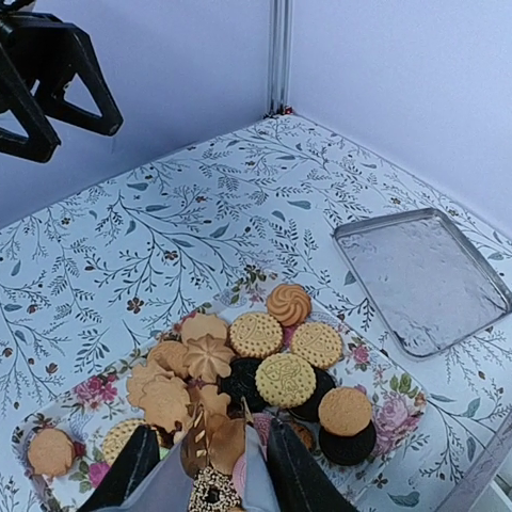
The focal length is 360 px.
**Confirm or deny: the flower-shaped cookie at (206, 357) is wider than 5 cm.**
No

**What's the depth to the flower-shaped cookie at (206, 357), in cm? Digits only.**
28.1

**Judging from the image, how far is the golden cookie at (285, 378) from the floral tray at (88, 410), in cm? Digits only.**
16.5

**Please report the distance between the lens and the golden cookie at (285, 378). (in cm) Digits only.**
26.9

